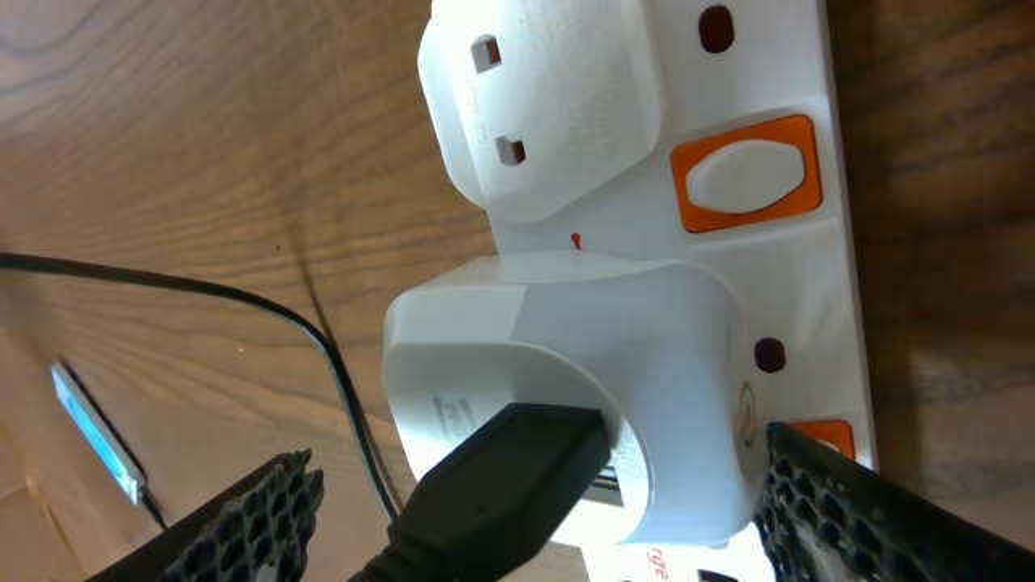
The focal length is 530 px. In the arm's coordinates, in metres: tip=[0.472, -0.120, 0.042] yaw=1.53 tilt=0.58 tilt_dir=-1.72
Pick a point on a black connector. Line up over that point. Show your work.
Black connector: at (494, 500)
Where the gripper would land: (629, 356)
Error right in the picture ≈ 0.015 m, ignoring height (the point only appears left of the landing spot because of the viewpoint)
Error up in the picture ≈ 0.024 m, ignoring height (the point only appears below the landing spot because of the viewpoint)
Picture right, in the arm's axes = (cos(yaw), sin(yaw)) = (cos(1.53), sin(1.53)) = (0.041, 0.999)
Picture up, in the arm's axes = (-sin(yaw), cos(yaw)) = (-0.999, 0.041)
Move = error right · picture right + error up · picture up = 0.015 · (0.041, 0.999) + 0.024 · (-0.999, 0.041) = (-0.023, 0.016) m
Target = tip + move = (0.472, -0.120) + (-0.023, 0.016) = (0.449, -0.104) m
Length of the move = √((-0.023)² + 0.016²) = 0.028 m
Lined up to begin with (within 0.02 m)? 0.028 ≥ 0.02, so no
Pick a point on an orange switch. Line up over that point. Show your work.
Orange switch: at (735, 162)
Where the gripper would land: (629, 356)
Error right in the picture ≈ 0.024 m
Error up in the picture ≈ 0.055 m
Picture right, in the arm's axes = (cos(yaw), sin(yaw)) = (cos(1.53), sin(1.53)) = (0.041, 0.999)
Picture up, in the arm's axes = (-sin(yaw), cos(yaw)) = (-0.999, 0.041)
Move = error right · picture right + error up · picture up = 0.024 · (0.041, 0.999) + 0.055 · (-0.999, 0.041) = (-0.054, 0.026) m
Target = tip + move = (0.472, -0.120) + (-0.054, 0.026) = (0.418, -0.094) m
Length of the move = √((-0.054)² + 0.026²) = 0.060 m
Lined up to begin with (within 0.02 m)? 0.060 ≥ 0.02, so no
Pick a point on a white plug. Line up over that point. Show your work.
White plug: at (540, 78)
Where the gripper would land: (629, 356)
Error right in the picture ≈ -0.010 m
Error up in the picture ≈ 0.068 m
Picture right, in the arm's axes = (cos(yaw), sin(yaw)) = (cos(1.53), sin(1.53)) = (0.041, 0.999)
Picture up, in the arm's axes = (-sin(yaw), cos(yaw)) = (-0.999, 0.041)
Move = error right · picture right + error up · picture up = -0.010 · (0.041, 0.999) + 0.068 · (-0.999, 0.041) = (-0.068, -0.007) m
Target = tip + move = (0.472, -0.120) + (-0.068, -0.007) = (0.404, -0.127) m
Length of the move = √((-0.068)² + (-0.007)²) = 0.068 m
Lined up to begin with (within 0.02 m)? 0.068 ≥ 0.02, so no
